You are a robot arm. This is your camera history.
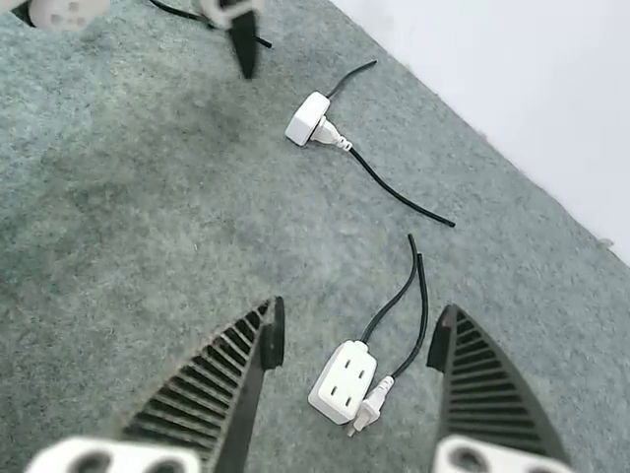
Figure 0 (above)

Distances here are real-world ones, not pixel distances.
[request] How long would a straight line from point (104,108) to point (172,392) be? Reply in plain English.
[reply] The distance separating point (104,108) and point (172,392) is roughly 32.3 cm.
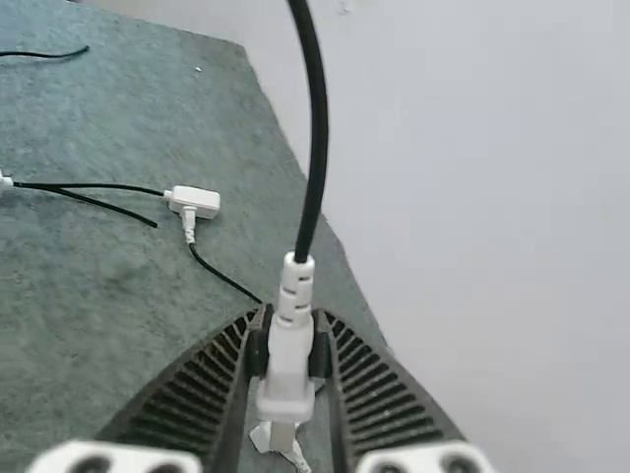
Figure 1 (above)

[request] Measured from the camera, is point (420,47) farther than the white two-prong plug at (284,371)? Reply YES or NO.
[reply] YES
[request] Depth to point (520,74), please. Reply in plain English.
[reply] From the viewpoint of this photo, point (520,74) is 42.3 cm away.
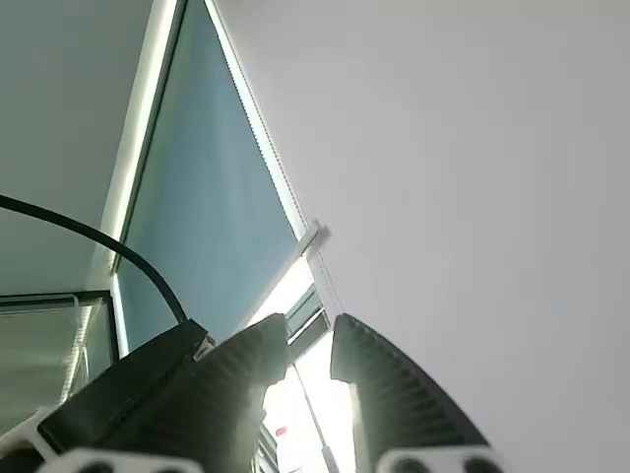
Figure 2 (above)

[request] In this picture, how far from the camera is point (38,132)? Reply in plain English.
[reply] The depth of point (38,132) is 259.0 cm.
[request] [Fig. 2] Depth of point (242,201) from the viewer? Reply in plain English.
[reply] In camera coordinates, point (242,201) has a depth of 159.0 cm.
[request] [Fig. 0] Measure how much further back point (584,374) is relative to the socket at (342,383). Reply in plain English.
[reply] Relative to the camera, point (584,374) is deeper than the socket at (342,383) by 11.6 cm.
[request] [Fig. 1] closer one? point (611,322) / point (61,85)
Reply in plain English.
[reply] The nearer to the camera, of point (611,322) and point (61,85), is point (611,322).
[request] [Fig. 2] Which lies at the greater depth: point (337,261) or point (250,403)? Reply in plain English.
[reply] Ranking point (337,261) and point (250,403) by depth, the farther comes out as point (337,261).
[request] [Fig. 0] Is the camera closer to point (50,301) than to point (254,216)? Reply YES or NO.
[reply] YES
